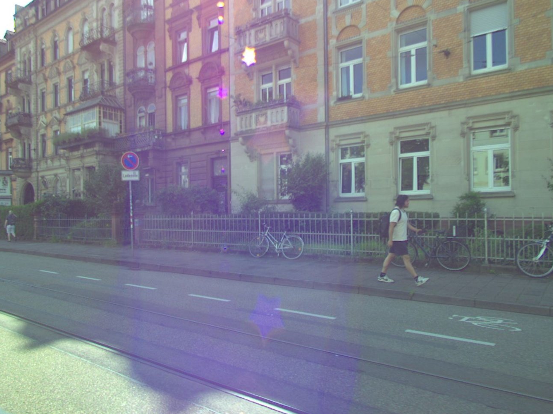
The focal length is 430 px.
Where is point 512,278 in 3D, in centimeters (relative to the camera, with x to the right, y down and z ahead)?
(475, 142, 946)

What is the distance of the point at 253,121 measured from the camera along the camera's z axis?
64.6 ft

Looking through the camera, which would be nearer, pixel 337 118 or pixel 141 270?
pixel 141 270

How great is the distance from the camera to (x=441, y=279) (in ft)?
31.3

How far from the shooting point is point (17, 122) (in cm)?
3345

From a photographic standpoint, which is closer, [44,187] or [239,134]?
[239,134]

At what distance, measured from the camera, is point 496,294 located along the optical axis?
318 inches

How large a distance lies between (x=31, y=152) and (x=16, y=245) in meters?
15.7

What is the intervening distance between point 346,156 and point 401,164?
3.34 metres

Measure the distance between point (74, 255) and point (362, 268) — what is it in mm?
10768

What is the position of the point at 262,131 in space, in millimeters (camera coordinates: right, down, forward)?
(-644, -3317, 19292)

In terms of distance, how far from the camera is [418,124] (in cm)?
1672

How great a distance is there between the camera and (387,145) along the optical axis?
57.0 ft

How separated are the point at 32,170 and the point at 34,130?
329 centimetres

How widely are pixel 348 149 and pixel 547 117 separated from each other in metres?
6.69

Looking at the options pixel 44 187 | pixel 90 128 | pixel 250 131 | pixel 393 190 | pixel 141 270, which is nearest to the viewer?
pixel 141 270

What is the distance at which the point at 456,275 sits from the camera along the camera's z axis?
9934mm

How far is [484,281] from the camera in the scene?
29.9 feet

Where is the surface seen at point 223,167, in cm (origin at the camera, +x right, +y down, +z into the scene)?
(-297, -214, 2374)

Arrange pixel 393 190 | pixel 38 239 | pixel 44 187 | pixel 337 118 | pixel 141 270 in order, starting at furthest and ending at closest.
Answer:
pixel 44 187
pixel 38 239
pixel 337 118
pixel 393 190
pixel 141 270

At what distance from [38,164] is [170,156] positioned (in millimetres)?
16312

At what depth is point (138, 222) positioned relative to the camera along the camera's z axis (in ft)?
64.8

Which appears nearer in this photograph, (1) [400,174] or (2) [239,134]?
(1) [400,174]
